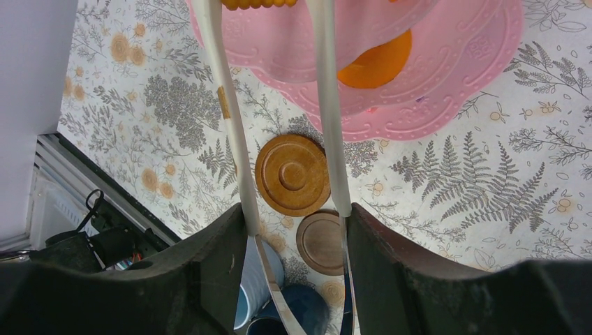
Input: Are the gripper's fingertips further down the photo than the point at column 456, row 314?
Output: no
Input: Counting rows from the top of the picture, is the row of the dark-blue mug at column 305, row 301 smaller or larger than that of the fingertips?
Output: larger
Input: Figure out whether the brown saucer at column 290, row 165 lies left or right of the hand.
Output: left
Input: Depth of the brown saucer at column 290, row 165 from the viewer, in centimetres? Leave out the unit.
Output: 40
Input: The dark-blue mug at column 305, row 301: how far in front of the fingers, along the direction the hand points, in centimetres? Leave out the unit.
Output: 4
